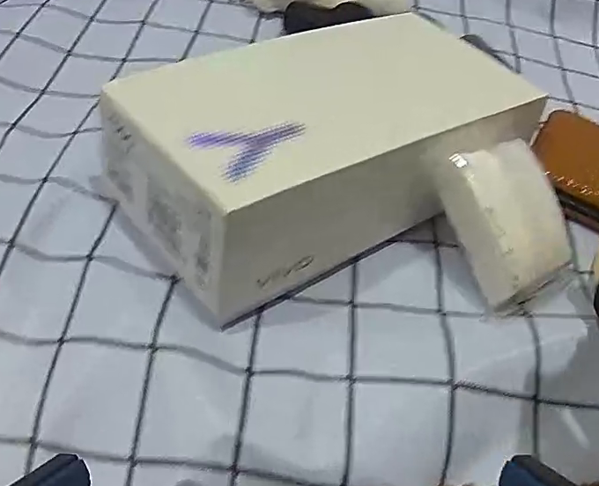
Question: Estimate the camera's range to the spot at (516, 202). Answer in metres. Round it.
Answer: Roughly 0.24 metres from the viewpoint.

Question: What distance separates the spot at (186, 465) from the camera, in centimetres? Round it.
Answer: The camera is 19 centimetres from the spot at (186, 465).

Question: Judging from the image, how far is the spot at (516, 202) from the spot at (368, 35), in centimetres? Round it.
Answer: They're about 11 centimetres apart.

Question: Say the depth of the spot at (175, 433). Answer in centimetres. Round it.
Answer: The spot at (175, 433) sits about 19 centimetres away.

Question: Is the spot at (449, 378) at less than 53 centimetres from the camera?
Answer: yes

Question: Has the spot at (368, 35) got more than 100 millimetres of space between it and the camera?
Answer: yes

